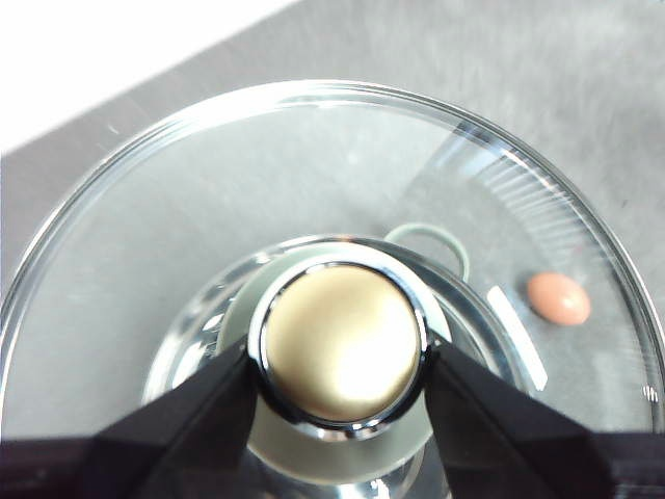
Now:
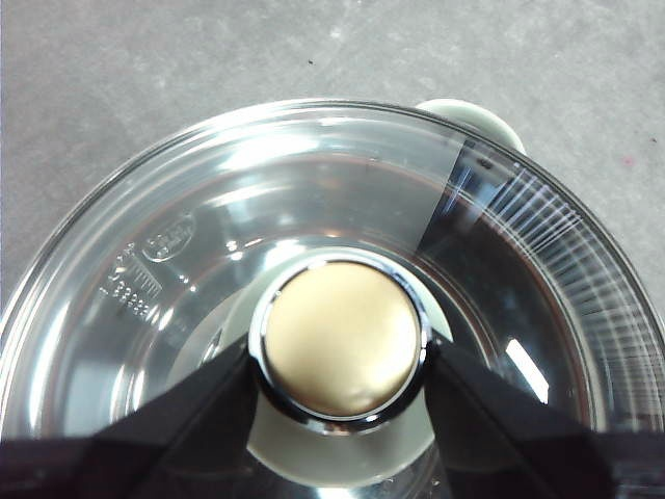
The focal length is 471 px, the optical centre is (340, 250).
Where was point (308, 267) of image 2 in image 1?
moved
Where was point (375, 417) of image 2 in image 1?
moved
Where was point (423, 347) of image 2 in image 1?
moved
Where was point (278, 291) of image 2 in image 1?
moved
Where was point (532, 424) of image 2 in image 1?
on the gripper
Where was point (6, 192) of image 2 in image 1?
[121, 283]
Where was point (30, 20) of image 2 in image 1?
hidden
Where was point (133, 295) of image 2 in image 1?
hidden
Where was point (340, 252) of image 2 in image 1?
moved
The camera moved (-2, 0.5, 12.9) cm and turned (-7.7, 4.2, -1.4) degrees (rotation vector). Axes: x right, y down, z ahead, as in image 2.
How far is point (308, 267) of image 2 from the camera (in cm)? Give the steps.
Same point in image 1: it moved, so can't triangulate
Depth by eye ≈ 11.5 cm
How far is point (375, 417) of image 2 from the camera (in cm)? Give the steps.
Same point in image 1: it moved, so can't triangulate
Depth by eye ≈ 10.5 cm
